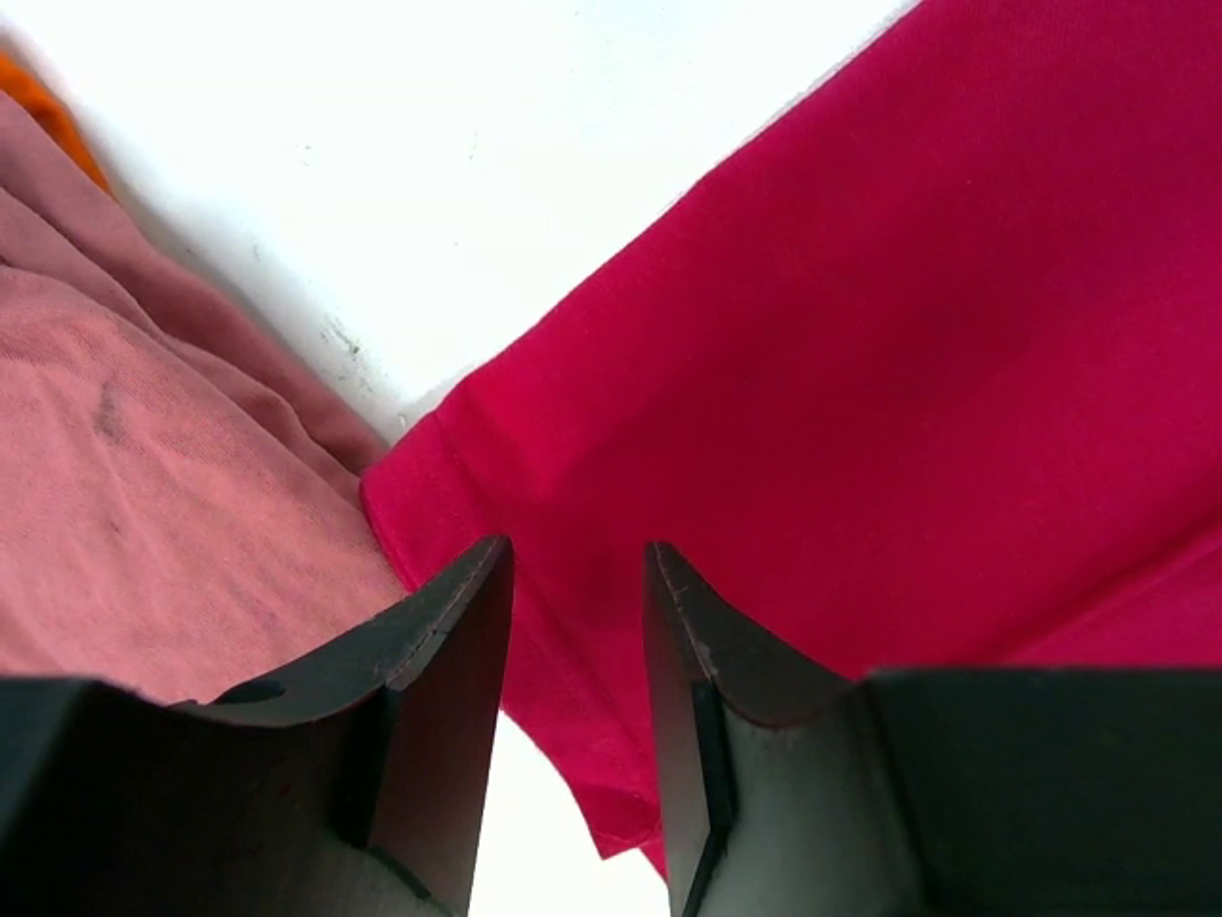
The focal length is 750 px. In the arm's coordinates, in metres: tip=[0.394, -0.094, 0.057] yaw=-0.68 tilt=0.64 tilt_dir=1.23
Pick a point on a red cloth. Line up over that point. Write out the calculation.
Red cloth: at (902, 373)
Going straight down, the gripper lands at: (612, 507)
Gap right in the picture ≈ 0.061 m
Gap up in the picture ≈ 0.034 m
Picture right, in the arm's axes = (cos(yaw), sin(yaw)) = (cos(-0.68), sin(-0.68)) = (0.778, -0.629)
Picture up, in the arm's axes = (-sin(yaw), cos(yaw)) = (0.629, 0.778)
Move = gap right · picture right + gap up · picture up = 0.061 · (0.778, -0.629) + 0.034 · (0.629, 0.778) = (0.069, -0.012) m
Target = tip + move = (0.394, -0.094) + (0.069, -0.012) = (0.463, -0.106) m
Distance to move = √(0.069² + (-0.012)²) = 0.070 m
Lined up before the move (within 0.02 m)? 0.070 ≥ 0.02, so no
